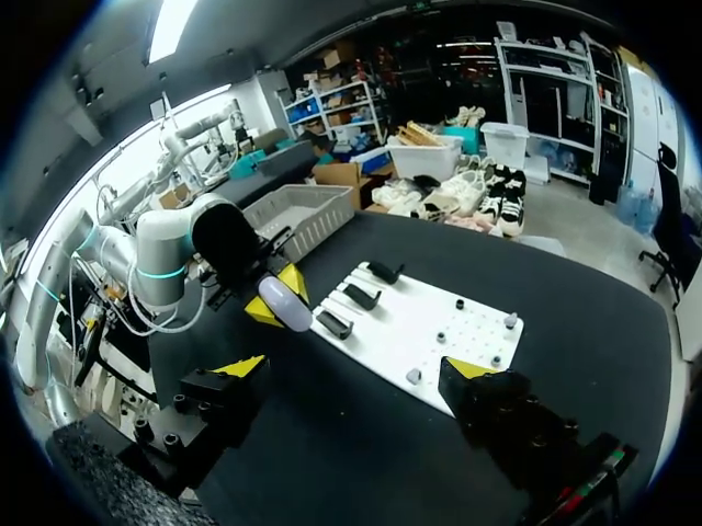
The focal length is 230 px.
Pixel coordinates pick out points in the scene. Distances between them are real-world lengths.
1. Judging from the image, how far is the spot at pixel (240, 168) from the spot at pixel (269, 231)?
1.584 m
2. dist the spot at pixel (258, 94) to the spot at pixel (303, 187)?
4.975 m
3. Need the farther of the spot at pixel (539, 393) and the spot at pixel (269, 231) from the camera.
the spot at pixel (269, 231)
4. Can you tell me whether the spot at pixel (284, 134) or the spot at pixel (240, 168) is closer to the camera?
the spot at pixel (240, 168)
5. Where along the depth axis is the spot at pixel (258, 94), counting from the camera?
3.516 m
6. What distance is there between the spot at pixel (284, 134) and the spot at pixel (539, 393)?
4.277 m
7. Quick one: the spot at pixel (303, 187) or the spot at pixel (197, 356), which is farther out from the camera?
the spot at pixel (303, 187)
